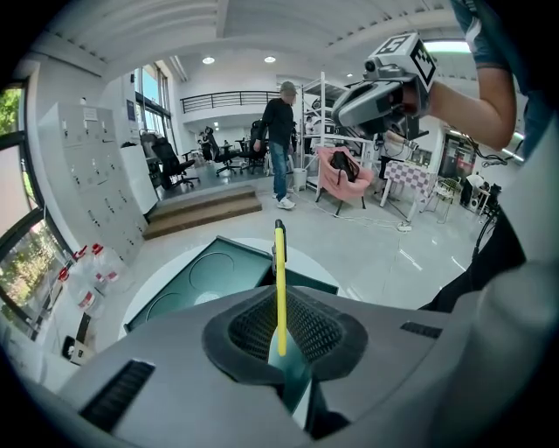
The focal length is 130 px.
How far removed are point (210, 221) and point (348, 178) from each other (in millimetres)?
2262

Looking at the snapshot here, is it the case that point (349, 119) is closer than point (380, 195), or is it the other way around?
point (349, 119)

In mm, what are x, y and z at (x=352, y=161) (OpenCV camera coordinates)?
(1230, -1011, 1937)

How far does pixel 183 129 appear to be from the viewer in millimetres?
4236

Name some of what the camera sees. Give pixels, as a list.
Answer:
- thin yellow pen [280, 280]

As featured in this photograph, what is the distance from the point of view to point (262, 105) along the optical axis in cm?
468.2

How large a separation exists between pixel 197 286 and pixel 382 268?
1.489 metres

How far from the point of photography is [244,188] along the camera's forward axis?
8.197ft

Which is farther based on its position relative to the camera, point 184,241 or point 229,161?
point 229,161

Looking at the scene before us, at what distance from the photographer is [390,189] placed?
2.489 metres

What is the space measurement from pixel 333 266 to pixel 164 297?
4.150ft

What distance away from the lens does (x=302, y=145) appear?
2.531 metres

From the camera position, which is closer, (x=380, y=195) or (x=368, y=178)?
(x=368, y=178)

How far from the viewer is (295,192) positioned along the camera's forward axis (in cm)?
274.0

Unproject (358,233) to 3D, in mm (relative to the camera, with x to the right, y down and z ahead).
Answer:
(1022, 147, 1545)

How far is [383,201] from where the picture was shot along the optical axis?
6.726 ft

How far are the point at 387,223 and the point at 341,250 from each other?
1058 mm

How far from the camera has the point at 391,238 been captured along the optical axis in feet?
4.574
